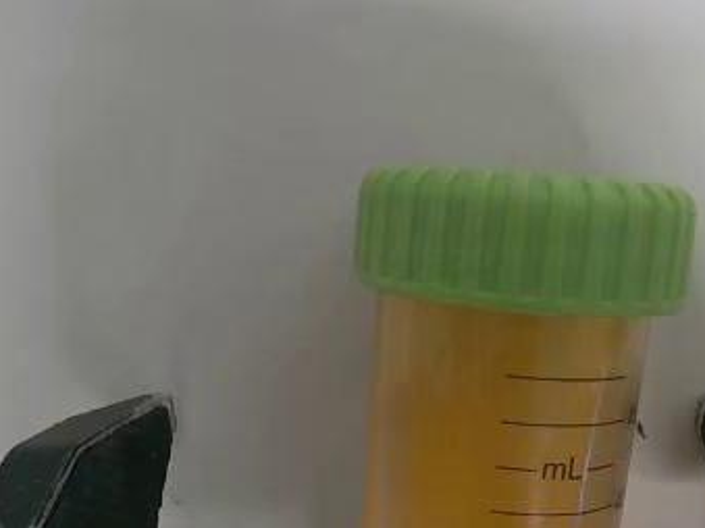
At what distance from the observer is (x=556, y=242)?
7.7 centimetres

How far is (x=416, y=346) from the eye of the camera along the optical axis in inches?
3.37

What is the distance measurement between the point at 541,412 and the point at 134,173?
0.183 ft

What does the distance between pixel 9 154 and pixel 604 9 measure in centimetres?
7.3

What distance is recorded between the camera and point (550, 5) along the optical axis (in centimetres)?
9.7

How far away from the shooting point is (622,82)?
0.097 meters

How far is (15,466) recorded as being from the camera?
0.071m

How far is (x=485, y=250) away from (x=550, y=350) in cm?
1.2

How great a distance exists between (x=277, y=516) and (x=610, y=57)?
2.70 inches

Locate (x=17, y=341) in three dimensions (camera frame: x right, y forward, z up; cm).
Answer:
(-4.2, 10.4, -1.0)

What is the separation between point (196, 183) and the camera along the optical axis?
100mm

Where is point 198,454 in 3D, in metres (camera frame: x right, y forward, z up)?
(-0.019, 0.102, -0.024)

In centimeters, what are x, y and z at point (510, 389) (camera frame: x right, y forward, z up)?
(1.6, 8.1, -1.3)

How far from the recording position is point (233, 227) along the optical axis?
0.328ft

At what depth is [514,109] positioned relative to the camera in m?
0.098

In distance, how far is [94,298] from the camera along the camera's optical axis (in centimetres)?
10.2

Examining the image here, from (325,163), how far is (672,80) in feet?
0.137
